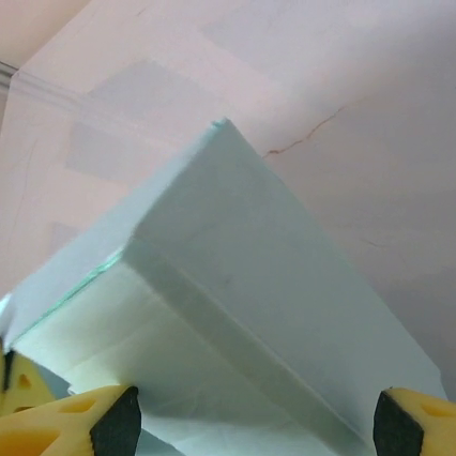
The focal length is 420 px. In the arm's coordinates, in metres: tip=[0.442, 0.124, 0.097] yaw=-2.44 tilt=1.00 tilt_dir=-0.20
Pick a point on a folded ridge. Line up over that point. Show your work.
Folded ridge: at (251, 423)
Where the gripper would land: (256, 407)
Error right in the image ~ 0.000 m
Error up in the image ~ -0.004 m
Image right, in the arm's axes = (cos(yaw), sin(yaw)) = (cos(-2.44), sin(-2.44)) = (-0.764, -0.645)
Image up, in the arm's axes = (-sin(yaw), cos(yaw)) = (0.645, -0.764)
Move = error right * image right + error up * image up = 0.000 * (-0.764, -0.645) + (-0.004) * (0.645, -0.764) = (-0.003, 0.003) m
New position = tip + move = (0.442, 0.124) + (-0.003, 0.003) = (0.439, 0.127) m
Length of the move = sqrt((-0.003)**2 + 0.003**2) = 0.004 m
Lined up already (within 0.02 m)? 0.004 < 0.02, so yes
